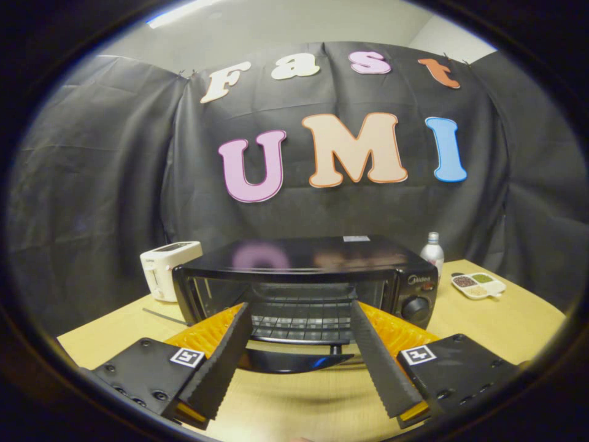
Which one's further back, the spot at pixel column 437, row 196 or the spot at pixel column 382, row 263?
the spot at pixel column 437, row 196
Camera-to-spot at pixel column 416, row 237 range?
0.617 m
Which is nearer to the camera, would you say: the spot at pixel column 311, row 373 or the spot at pixel column 200, row 224?
the spot at pixel column 311, row 373
Looking at this photo, what's the depth of the spot at pixel column 353, row 122?
0.617 m
How far does the spot at pixel column 311, row 224 lie from the point of view of this shot?
0.693 m
Compute the norm of the vector from the spot at pixel column 200, row 224 to the spot at pixel column 416, row 237.
0.869 m
How far is the spot at pixel column 382, row 263 located from the spot at pixel column 353, row 122?
0.624 m
